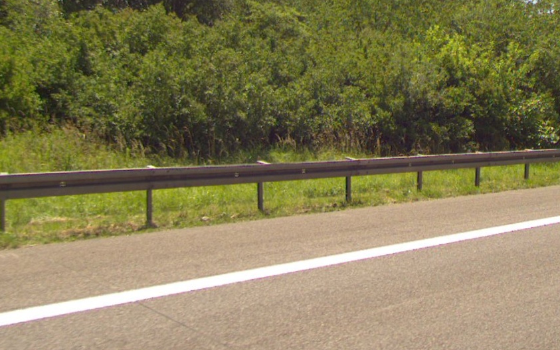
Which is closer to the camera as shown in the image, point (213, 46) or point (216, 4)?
point (213, 46)

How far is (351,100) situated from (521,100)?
7845mm

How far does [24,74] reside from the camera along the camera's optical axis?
15979 mm

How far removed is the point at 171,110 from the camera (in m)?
15.8

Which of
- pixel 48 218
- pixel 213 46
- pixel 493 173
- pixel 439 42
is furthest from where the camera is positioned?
pixel 439 42

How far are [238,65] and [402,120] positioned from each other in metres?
5.85

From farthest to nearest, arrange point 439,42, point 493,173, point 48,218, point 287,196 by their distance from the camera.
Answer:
point 439,42, point 493,173, point 287,196, point 48,218

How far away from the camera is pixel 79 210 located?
10909mm

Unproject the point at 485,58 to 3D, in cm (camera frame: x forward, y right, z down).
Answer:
(2293, 737, -401)

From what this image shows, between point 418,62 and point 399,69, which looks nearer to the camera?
point 399,69

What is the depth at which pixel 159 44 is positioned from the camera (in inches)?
705

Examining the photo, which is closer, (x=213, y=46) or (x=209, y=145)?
(x=209, y=145)

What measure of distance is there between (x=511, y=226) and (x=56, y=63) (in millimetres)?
12615

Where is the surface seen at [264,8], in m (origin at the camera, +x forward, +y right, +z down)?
(28.93, -0.66, -7.12)

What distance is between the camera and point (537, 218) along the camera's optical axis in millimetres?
9950

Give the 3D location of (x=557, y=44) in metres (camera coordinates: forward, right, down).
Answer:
(27.32, 11.94, -5.41)

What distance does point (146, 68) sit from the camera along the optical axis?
15.9 meters

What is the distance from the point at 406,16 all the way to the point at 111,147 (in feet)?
54.7

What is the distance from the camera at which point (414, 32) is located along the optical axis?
2777 centimetres

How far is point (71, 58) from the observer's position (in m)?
18.3

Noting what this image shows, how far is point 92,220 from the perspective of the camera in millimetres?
10178

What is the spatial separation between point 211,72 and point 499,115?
10386 millimetres

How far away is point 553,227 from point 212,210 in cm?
524
